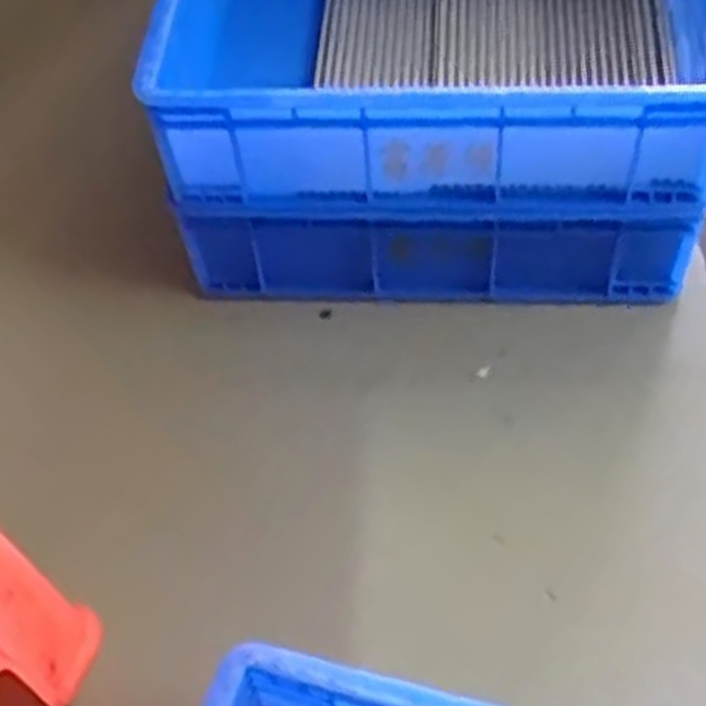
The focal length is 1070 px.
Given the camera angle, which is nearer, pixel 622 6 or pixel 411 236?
pixel 411 236

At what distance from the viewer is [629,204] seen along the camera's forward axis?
0.749 meters

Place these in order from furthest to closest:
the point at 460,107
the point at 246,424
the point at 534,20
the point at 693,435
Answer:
the point at 534,20 → the point at 246,424 → the point at 693,435 → the point at 460,107

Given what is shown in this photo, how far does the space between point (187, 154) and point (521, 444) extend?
0.312 meters

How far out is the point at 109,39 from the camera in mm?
910

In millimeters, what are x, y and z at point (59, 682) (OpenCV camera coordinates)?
(-185, 208, 665)

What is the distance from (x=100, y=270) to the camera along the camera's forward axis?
0.861 metres

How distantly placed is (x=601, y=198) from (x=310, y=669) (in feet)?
1.251

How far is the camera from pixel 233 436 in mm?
850

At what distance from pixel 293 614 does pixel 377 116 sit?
38.9 centimetres

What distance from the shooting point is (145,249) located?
0.853 meters

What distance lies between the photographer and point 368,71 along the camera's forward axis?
96.9cm

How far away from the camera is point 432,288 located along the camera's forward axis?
83.6cm

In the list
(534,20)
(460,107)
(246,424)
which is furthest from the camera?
(534,20)

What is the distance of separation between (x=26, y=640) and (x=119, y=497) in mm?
247

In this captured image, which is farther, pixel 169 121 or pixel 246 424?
pixel 246 424

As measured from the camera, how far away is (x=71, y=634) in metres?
0.682

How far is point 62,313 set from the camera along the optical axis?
866 mm

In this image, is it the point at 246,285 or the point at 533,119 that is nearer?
the point at 533,119

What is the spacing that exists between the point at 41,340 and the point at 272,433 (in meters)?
0.205

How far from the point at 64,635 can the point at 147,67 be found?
0.374 meters

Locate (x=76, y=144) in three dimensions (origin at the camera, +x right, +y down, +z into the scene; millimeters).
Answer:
(-224, -168, 871)

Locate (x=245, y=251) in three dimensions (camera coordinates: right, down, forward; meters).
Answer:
(-0.082, -0.077, 0.812)
